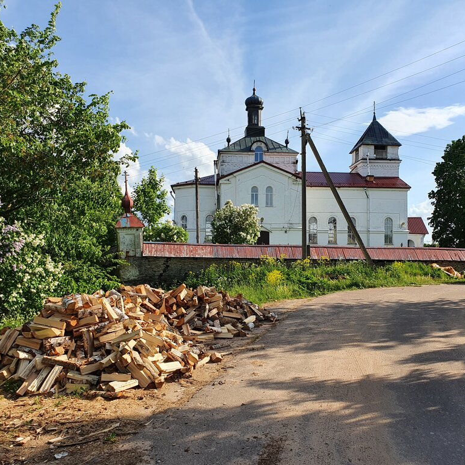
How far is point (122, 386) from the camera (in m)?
5.543
